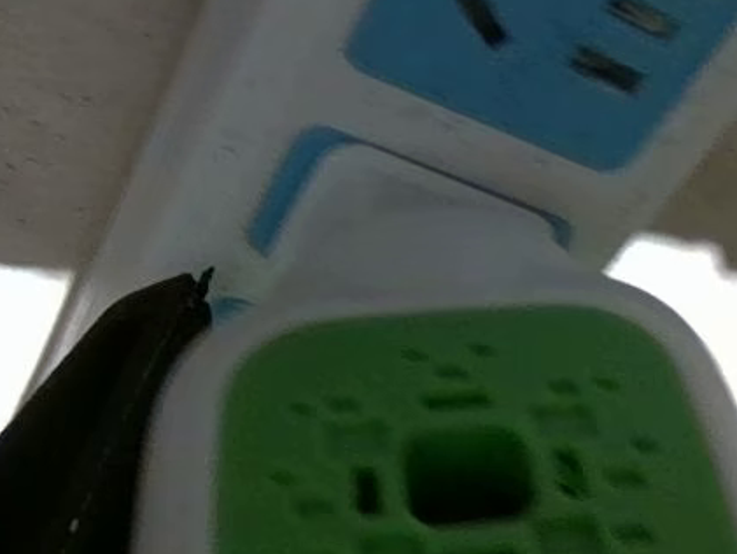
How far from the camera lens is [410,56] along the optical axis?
131 millimetres

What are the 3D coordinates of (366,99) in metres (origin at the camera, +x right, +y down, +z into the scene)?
(0.000, -0.020, 0.134)

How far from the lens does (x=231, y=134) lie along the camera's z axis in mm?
138

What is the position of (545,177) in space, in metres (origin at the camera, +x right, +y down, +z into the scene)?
(0.022, -0.012, 0.143)

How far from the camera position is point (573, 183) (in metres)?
0.144

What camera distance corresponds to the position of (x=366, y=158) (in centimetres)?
13.8

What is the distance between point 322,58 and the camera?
13.1cm

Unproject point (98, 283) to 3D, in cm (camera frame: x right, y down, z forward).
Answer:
(-4.0, 0.1, 17.4)

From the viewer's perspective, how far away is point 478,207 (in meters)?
0.135

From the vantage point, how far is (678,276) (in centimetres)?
18.2

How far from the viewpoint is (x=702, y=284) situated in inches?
7.22

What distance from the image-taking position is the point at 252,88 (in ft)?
0.441
